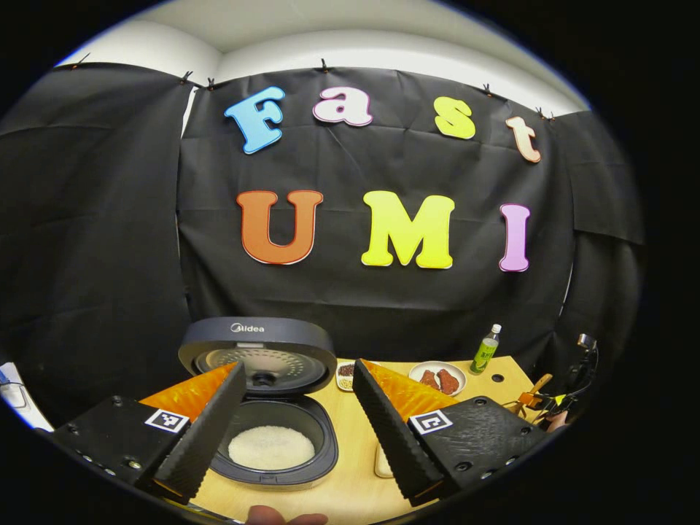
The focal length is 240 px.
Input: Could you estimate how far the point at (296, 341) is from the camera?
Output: 222 mm
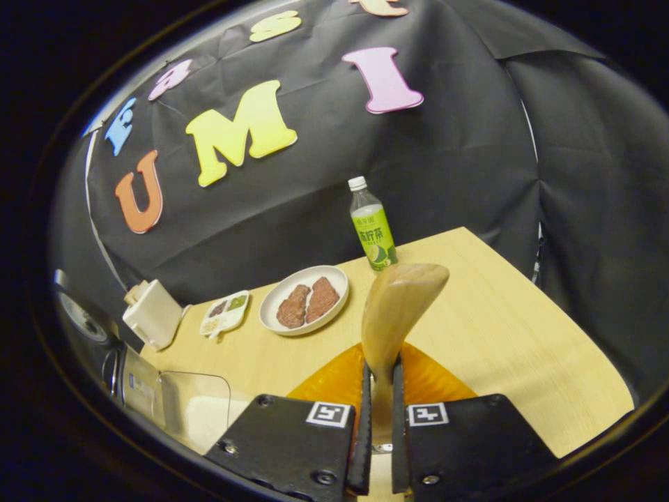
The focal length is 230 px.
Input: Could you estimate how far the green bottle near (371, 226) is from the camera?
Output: 376 mm
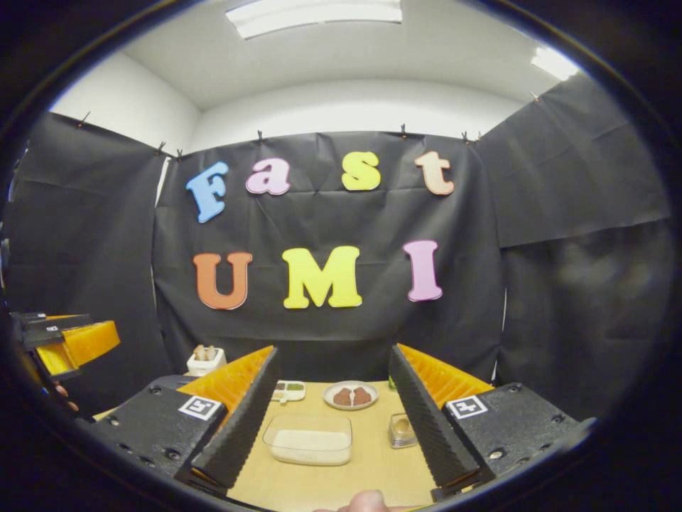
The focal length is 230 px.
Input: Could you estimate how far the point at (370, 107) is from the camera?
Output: 1467 mm
